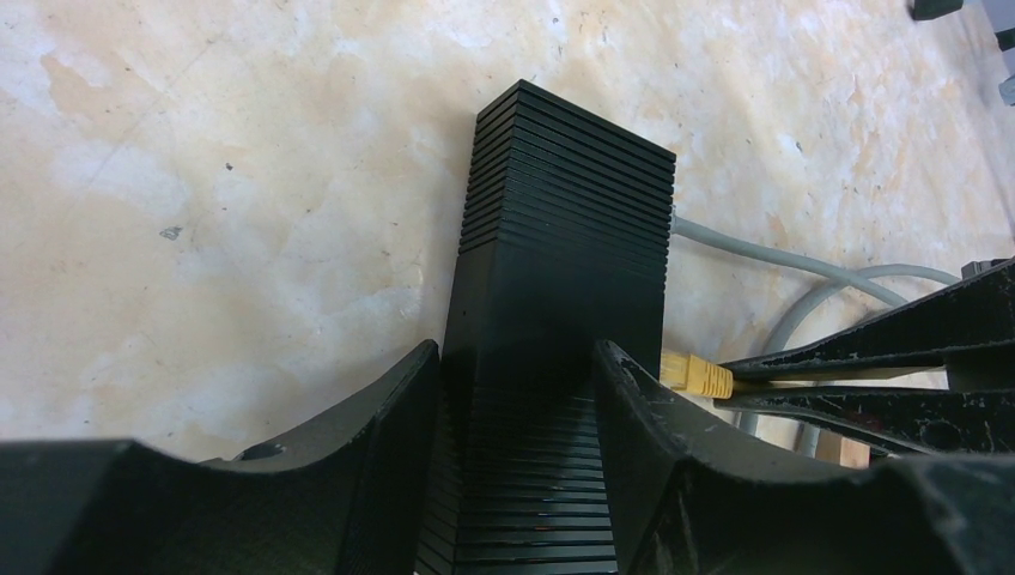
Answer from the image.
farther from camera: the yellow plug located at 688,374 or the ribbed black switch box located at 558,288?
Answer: The yellow plug
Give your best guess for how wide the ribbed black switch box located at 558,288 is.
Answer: Roughly 0.068 m
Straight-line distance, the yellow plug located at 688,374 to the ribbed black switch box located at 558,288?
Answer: Roughly 0.068 m
